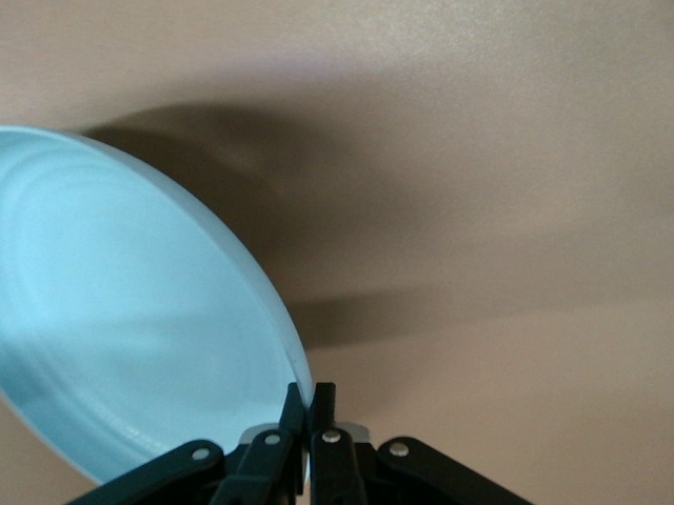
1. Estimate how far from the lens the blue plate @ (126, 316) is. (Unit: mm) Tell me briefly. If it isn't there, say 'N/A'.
I'd say 194 millimeters.
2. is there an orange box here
no
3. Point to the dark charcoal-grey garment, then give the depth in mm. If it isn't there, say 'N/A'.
N/A
